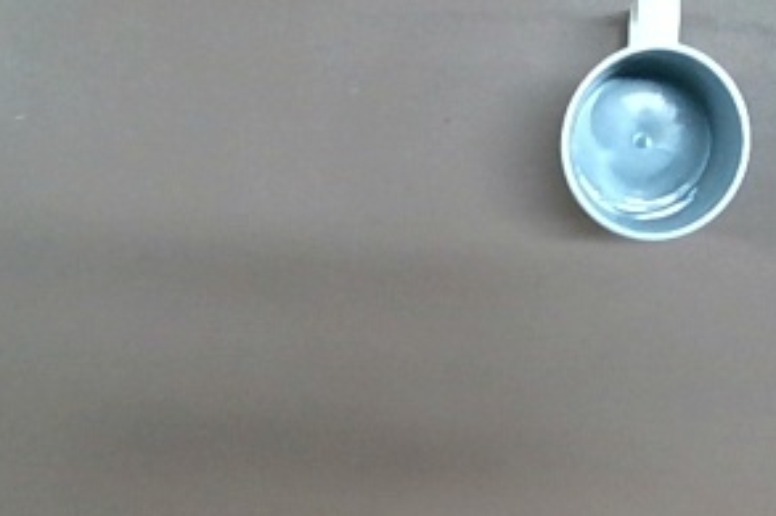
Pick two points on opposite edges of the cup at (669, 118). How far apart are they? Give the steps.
True size ~ 9.7 cm
Endpoints: (603, 226), (709, 55)
Size in pixels = sqrt((709 - 603)**2 + (226 - 55)**2) = 201 px
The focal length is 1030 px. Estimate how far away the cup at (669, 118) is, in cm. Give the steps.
Depth = focal length * true size / size in pixels = 1030 * 9.7 / 201 = 49.7 cm
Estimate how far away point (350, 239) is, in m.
0.56
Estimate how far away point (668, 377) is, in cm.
56.7
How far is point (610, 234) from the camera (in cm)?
54.9
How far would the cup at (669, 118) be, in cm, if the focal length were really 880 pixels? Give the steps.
Depth = focal length * true size / size in pixels = 880 * 9.7 / 201 = 42.5 cm
